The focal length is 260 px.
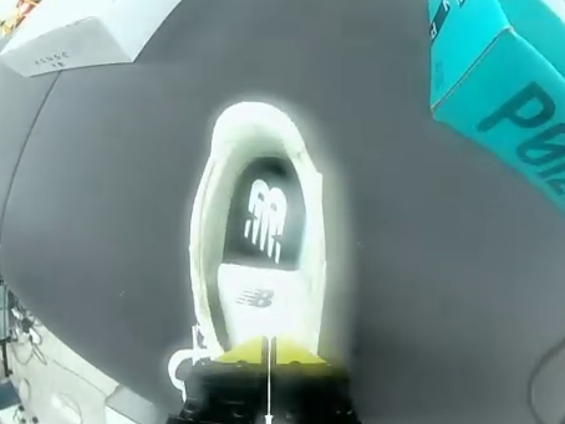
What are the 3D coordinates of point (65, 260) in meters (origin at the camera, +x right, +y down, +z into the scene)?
(-0.267, 0.052, 0.237)

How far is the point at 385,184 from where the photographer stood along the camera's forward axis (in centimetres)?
23.9

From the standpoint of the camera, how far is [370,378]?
209mm

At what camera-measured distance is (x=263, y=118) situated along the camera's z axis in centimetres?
13.1

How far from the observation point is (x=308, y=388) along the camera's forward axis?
0.226 feet

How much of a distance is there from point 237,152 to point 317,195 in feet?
0.188

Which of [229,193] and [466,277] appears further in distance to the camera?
[466,277]

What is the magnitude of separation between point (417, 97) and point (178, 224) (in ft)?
0.964

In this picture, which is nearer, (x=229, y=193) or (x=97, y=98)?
(x=229, y=193)

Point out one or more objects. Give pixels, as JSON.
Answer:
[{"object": "teal carton", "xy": [518, 98]}]

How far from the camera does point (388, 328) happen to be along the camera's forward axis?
217 mm

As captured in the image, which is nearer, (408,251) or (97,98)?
(408,251)

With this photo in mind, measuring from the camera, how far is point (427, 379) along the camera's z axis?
0.671 ft

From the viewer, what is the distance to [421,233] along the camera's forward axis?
23.0cm

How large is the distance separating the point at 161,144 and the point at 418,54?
33.6 centimetres

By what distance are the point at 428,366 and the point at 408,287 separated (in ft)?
0.307

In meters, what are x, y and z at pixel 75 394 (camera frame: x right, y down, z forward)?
(-1.225, 1.036, 0.886)

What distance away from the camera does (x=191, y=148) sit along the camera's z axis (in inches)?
9.88
